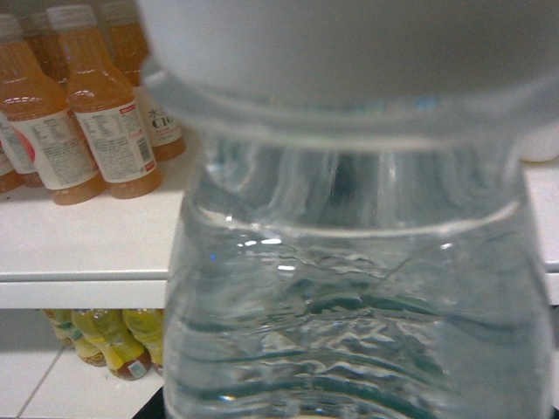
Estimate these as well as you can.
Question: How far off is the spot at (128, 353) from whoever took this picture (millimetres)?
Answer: about 525 millimetres

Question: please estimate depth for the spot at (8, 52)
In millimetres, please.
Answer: about 342 millimetres

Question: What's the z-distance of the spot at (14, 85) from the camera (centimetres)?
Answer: about 35 centimetres

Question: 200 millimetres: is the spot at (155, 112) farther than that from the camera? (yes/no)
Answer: yes

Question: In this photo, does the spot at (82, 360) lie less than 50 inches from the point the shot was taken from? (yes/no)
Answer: yes

